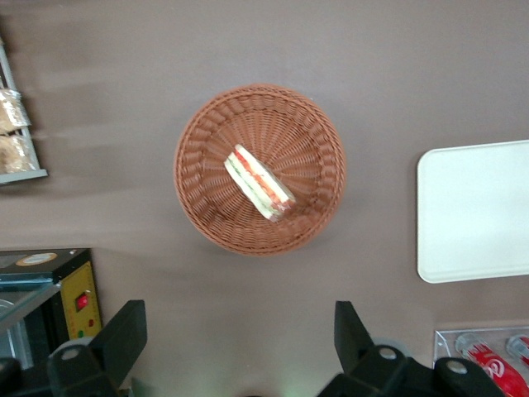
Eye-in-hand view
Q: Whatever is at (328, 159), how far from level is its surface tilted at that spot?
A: 63°
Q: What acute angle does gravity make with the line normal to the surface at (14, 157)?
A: 6°
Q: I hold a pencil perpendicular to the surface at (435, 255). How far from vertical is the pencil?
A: 0°
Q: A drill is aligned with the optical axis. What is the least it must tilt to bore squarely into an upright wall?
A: 79°
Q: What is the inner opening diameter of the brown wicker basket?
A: 275 millimetres
